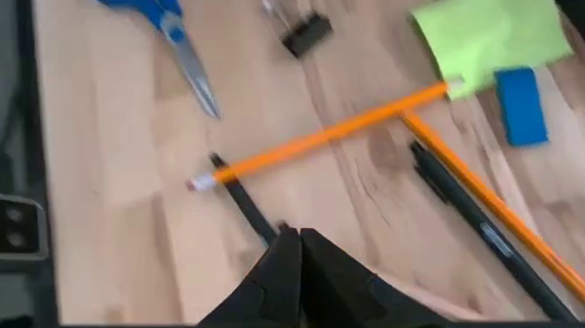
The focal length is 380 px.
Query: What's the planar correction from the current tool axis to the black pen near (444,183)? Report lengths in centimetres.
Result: Move the gripper 9.3 centimetres to the right and 2.6 centimetres down.
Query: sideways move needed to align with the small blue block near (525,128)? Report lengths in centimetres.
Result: It's 13.9 centimetres to the right.
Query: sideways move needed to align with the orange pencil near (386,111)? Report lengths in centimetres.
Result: It's 6.3 centimetres to the right.
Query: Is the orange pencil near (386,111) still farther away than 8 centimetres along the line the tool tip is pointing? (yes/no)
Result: yes
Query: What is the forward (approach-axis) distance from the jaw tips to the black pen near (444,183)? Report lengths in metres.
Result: Roughly 0.113 metres.
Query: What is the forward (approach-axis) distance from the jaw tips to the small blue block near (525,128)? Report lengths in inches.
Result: 4.8 inches from the fingertips.
